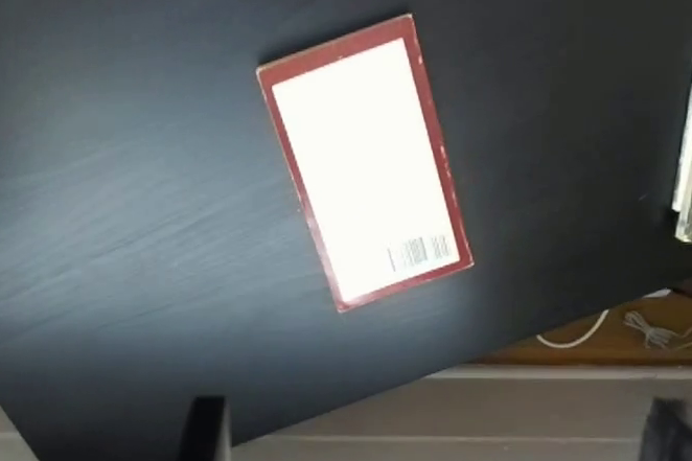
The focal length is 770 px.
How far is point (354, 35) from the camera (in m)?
0.508
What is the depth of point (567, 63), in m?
0.517
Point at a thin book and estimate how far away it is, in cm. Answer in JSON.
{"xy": [366, 166], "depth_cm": 54.9}
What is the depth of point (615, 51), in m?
0.513
